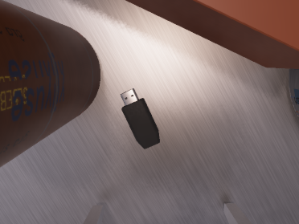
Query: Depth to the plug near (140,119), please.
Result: 14.8 centimetres.
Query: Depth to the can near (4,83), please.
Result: 5.5 centimetres.
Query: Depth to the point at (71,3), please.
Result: 14.6 centimetres.
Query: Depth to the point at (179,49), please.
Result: 14.8 centimetres.
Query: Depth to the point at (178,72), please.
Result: 15.0 centimetres.
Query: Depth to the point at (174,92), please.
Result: 15.2 centimetres.
